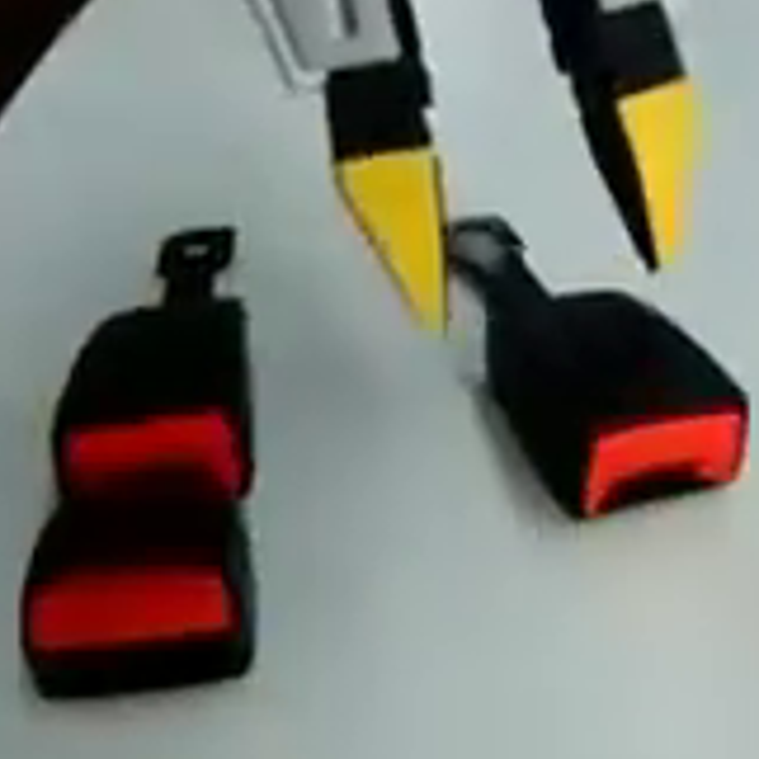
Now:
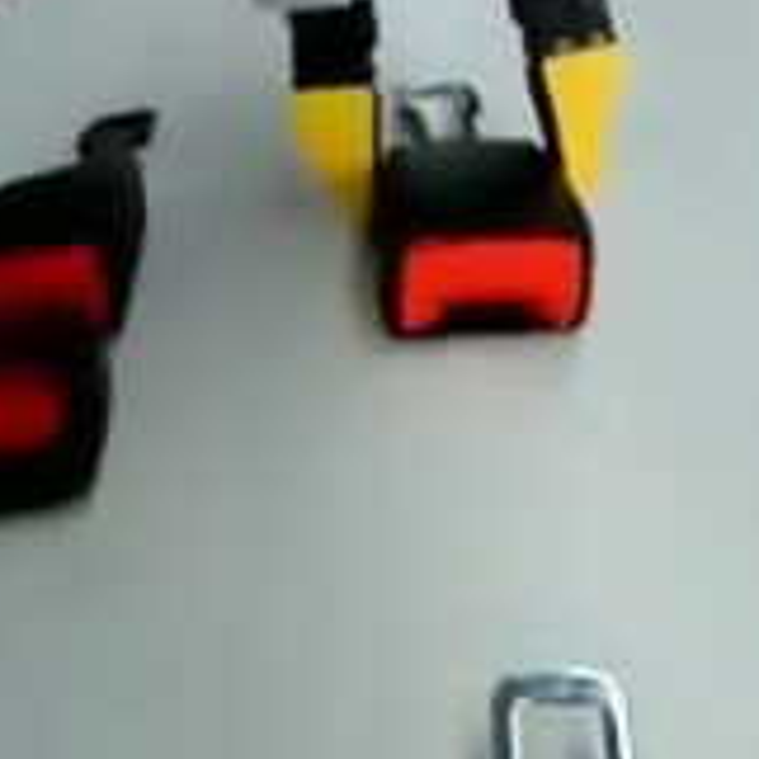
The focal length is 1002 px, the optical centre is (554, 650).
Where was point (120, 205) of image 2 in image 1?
[232, 351]
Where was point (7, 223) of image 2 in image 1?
[125, 376]
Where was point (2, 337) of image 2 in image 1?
[138, 506]
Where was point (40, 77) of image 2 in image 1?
[83, 173]
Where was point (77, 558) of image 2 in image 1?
[238, 736]
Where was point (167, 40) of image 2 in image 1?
[225, 139]
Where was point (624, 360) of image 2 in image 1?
[736, 525]
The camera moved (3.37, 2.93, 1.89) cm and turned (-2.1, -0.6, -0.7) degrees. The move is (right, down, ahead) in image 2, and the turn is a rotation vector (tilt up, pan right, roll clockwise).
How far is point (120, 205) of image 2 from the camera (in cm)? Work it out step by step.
Match in image 1: (232, 351)
Lens distortion: too large to triangulate
Depth: about 22.4 cm
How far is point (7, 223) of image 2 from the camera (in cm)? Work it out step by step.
Match in image 1: (125, 376)
Lens distortion: too large to triangulate
Depth: about 20.9 cm
